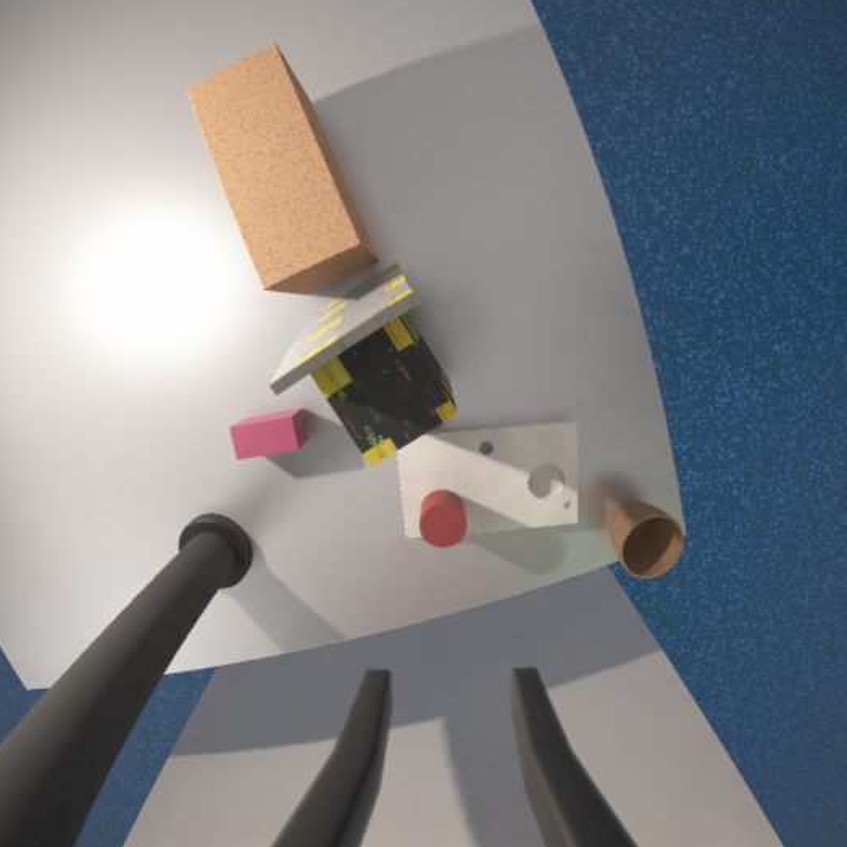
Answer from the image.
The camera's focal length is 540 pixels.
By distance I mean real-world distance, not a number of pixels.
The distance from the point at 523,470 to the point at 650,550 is 6.9 inches.
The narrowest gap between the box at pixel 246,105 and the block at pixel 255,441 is 4.6 inches.
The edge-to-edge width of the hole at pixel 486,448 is 0.6 inches.
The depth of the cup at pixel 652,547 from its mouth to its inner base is 2.8 inches.
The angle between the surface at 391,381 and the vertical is 90°.
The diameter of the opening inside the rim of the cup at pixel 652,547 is 2.6 inches.
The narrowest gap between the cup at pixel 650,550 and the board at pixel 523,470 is 1.5 inches.
